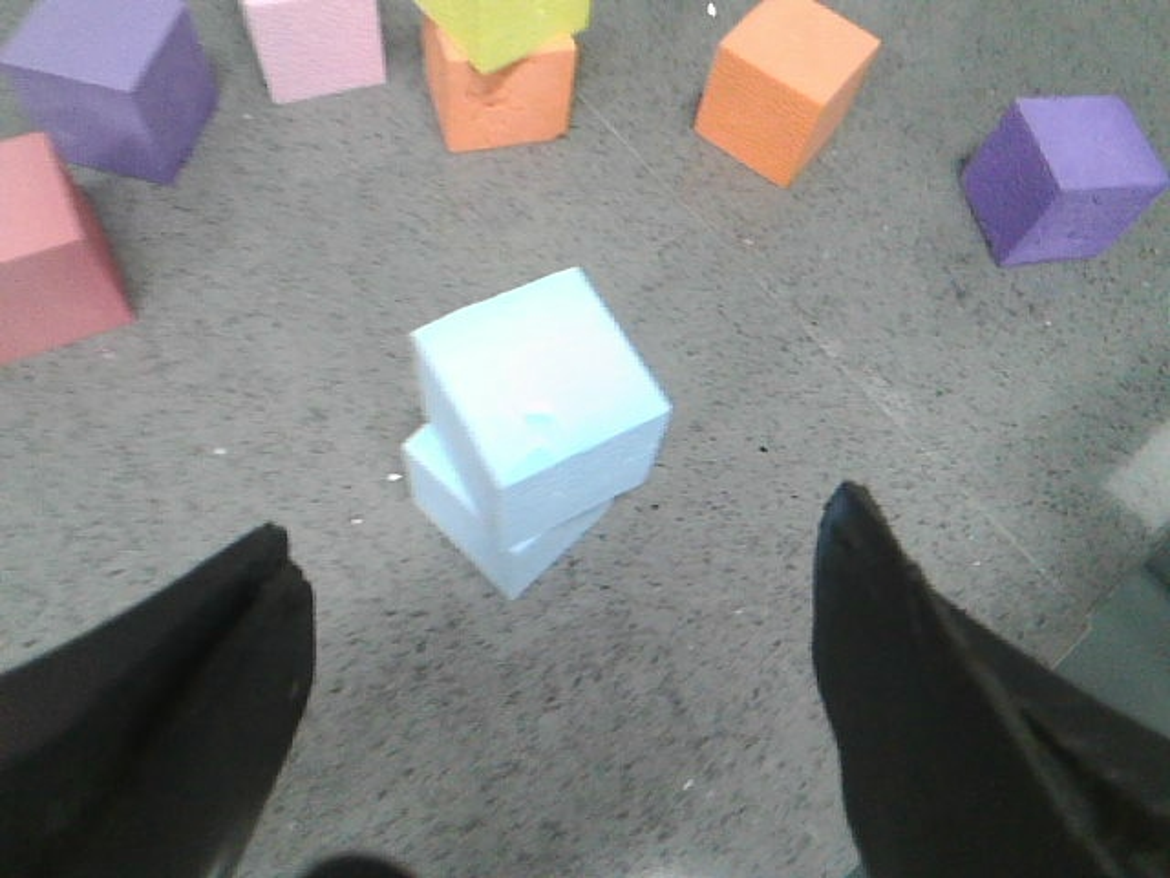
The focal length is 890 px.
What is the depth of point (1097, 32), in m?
0.571
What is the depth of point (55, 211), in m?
0.351
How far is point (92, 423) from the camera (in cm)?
37.7
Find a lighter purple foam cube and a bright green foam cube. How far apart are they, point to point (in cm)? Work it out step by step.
Lighter purple foam cube: pixel (1066, 174), depth ≈ 42.0 cm
Bright green foam cube: pixel (498, 32), depth ≈ 39.8 cm
Gap across the image ≈ 26.8 cm
Depth gap = 42.0 − 39.8 = 2.2 cm
Straight-line distance = √(gap across the image² + depth gap²) = √(26.8² + 2.2²) = 26.9 cm
